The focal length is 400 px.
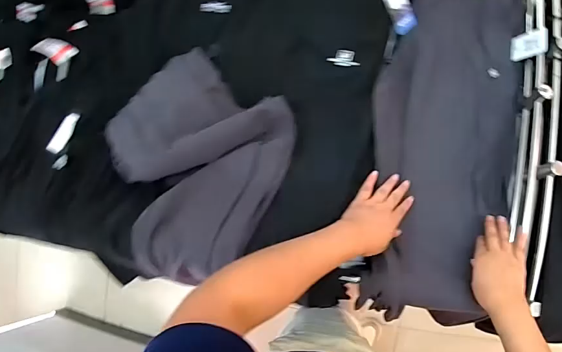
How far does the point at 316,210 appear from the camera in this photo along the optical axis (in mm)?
607

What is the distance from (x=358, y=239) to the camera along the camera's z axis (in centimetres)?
52.7

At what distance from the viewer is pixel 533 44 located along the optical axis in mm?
585

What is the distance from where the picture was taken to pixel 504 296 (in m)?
0.465

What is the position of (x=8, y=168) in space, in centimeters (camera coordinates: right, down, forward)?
(-56.9, -4.0, 68.5)

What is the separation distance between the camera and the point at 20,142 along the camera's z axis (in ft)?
2.316

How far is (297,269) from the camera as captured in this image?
1.503 ft

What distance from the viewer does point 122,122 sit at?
2.238 feet

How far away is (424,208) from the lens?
2.115ft

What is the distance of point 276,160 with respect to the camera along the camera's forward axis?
2.178 ft

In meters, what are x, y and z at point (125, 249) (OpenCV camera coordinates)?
(-0.257, 0.109, 0.611)

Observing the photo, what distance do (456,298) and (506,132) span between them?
320 mm

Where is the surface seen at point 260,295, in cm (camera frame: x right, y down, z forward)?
(-2.4, 12.4, 40.8)
